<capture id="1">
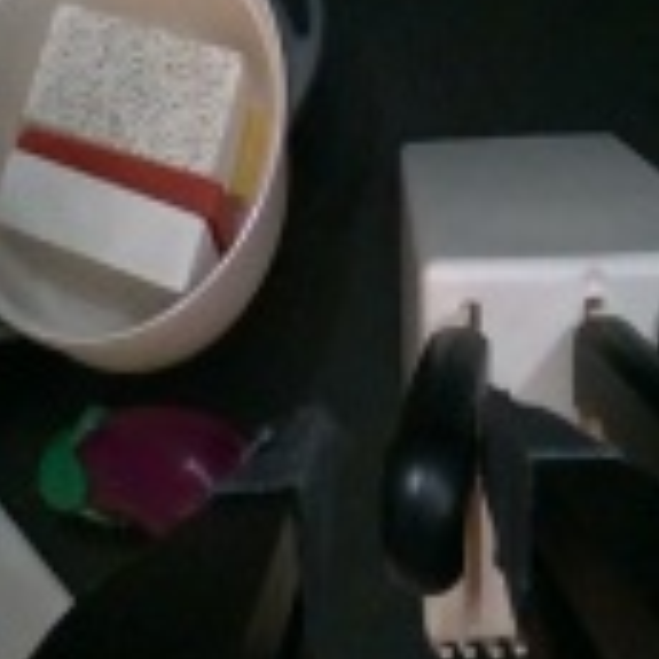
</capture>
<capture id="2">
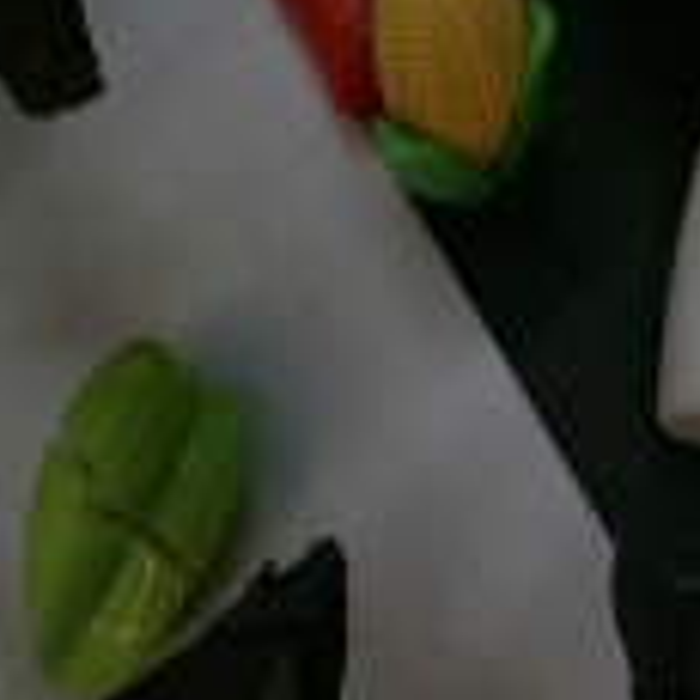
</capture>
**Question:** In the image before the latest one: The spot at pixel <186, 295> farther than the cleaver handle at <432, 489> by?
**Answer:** About 0.159 m

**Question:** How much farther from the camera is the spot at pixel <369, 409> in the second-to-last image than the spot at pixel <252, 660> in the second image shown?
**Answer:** 0.207 m

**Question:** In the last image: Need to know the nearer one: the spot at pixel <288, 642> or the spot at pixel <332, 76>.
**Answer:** The spot at pixel <288, 642>

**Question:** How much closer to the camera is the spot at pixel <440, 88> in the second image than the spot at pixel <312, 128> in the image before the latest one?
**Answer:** 0.113 m

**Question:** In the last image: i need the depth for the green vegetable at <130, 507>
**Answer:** About 0.238 m

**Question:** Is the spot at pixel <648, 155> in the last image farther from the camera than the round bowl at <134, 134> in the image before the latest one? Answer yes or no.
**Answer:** No

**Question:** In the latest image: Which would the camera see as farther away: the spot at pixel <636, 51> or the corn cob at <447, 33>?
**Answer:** The spot at pixel <636, 51>

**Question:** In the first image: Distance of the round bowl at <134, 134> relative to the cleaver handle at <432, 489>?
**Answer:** About 0.203 m

